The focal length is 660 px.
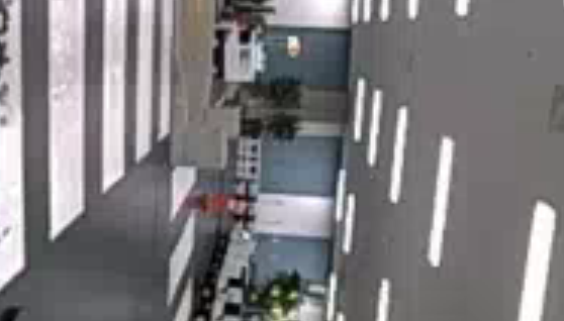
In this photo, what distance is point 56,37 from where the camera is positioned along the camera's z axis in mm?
2951

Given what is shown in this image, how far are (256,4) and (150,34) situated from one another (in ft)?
17.083

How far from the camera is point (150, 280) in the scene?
5800 millimetres

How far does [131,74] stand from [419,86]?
165.05 inches

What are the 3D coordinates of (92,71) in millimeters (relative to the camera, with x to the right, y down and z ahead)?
(-1065, -503, 3578)

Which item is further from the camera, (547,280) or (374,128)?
(374,128)

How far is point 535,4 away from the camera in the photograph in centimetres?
458.0

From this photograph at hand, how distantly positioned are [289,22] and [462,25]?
7.442 m

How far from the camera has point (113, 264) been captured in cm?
438.0

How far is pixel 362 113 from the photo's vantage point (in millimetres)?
12040

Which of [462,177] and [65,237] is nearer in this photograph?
[65,237]

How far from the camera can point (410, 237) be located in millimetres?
7690

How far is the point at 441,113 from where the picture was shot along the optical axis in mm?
6808

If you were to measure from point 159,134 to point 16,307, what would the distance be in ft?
10.452

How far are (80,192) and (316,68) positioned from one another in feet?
33.926

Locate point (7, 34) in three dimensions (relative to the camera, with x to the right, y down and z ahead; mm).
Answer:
(-1058, -487, 2412)

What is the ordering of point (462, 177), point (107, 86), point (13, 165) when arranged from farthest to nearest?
point (462, 177) > point (107, 86) > point (13, 165)

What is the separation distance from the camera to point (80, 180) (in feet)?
11.490

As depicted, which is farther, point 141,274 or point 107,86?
point 141,274

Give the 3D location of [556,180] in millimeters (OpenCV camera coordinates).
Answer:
(1561, 113, 4054)

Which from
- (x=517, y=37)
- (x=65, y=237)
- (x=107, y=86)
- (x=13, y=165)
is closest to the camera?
(x=13, y=165)

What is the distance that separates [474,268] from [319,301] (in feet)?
28.628

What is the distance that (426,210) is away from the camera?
7.174 metres
